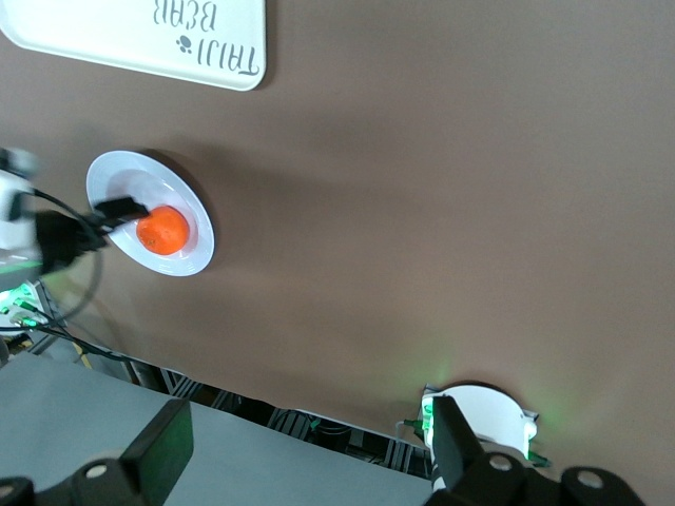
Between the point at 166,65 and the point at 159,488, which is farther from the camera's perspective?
the point at 166,65

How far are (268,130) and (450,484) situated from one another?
467 millimetres

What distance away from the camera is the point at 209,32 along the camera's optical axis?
1.492ft

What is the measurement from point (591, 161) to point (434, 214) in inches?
6.81

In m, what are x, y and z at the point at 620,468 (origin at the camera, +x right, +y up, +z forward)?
(0.461, -0.352, 0.665)

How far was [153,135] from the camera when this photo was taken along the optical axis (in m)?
0.57

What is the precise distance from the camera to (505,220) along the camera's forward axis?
1.571 feet

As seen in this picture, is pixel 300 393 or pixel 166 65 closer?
pixel 166 65

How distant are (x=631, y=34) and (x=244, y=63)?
14.88 inches

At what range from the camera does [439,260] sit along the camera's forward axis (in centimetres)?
54.0

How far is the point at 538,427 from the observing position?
67.0 centimetres

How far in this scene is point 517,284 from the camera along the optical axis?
0.52m

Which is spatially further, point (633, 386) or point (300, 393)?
point (300, 393)

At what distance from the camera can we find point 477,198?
0.47m

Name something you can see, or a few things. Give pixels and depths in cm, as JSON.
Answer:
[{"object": "plate", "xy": [194, 248], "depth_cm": 63.8}, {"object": "orange", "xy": [162, 230], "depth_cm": 60.3}]

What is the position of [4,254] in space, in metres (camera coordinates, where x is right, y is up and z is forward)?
(-0.338, 0.000, 0.407)

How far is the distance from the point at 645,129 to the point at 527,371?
1.210ft

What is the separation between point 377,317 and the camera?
0.64 meters
